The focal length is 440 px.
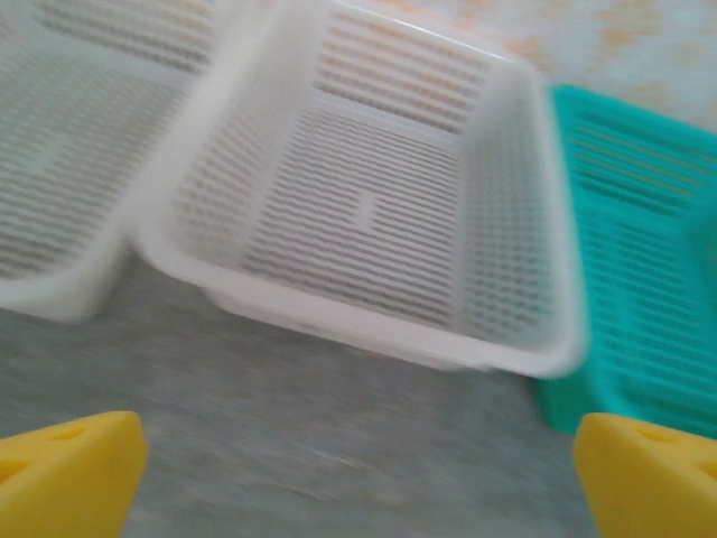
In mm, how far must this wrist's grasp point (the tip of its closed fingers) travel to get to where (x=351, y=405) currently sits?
225

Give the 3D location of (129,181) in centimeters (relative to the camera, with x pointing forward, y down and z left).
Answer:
(36.7, -7.5, 18.7)

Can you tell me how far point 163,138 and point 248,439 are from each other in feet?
0.640

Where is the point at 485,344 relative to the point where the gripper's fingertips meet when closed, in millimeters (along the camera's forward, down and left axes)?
(146, 6, -71)

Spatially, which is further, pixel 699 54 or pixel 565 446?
pixel 699 54

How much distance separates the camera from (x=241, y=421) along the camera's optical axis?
0.942 feet

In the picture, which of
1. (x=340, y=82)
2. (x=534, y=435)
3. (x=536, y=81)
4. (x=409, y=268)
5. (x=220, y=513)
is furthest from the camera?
(x=340, y=82)

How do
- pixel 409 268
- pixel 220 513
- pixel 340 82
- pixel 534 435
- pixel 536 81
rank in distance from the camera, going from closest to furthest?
pixel 220 513 → pixel 534 435 → pixel 409 268 → pixel 536 81 → pixel 340 82

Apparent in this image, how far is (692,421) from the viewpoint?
0.369 meters

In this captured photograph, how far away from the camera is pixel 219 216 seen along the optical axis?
0.314 m

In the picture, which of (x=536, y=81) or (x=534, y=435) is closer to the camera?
(x=534, y=435)

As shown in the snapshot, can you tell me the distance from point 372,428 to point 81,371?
0.639 feet

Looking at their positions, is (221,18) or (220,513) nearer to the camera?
(220,513)

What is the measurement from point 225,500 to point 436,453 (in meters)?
0.142

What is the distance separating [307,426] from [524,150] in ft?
0.957

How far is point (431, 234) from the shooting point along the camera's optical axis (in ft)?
1.351

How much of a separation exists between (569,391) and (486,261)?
0.119m

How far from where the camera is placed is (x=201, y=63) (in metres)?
0.442

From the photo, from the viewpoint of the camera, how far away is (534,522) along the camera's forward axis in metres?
0.296

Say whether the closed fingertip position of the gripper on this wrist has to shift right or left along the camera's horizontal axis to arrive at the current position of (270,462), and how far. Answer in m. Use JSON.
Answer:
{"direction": "left", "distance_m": 0.053}

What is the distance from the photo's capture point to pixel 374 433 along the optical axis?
0.997 feet

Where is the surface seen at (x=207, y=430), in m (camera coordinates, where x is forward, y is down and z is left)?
(0.279, 0.102, 0.092)

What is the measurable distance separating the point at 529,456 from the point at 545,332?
11.1 centimetres

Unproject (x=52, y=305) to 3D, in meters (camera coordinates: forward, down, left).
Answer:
(0.269, 0.022, 0.186)

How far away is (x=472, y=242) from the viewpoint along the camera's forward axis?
0.400m

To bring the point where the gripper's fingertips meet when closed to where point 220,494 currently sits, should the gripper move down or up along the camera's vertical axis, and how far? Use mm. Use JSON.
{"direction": "down", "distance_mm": 100}

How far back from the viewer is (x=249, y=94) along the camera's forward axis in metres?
0.338
